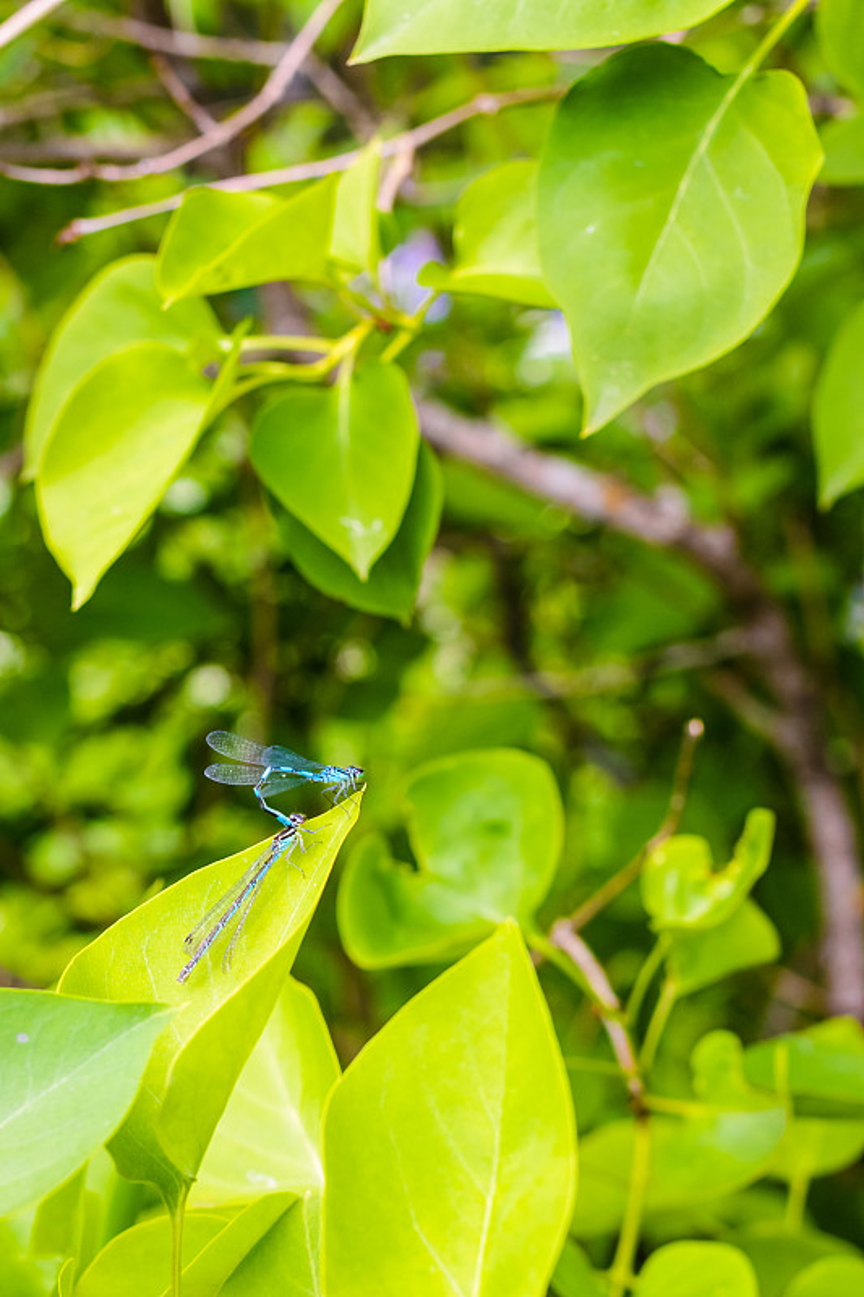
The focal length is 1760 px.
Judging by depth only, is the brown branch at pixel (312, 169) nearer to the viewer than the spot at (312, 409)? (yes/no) No.
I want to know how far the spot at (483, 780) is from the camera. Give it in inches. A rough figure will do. Roughly 14 inches from the viewpoint.
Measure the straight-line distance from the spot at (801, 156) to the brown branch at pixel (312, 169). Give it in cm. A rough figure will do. I'd say 15 centimetres.
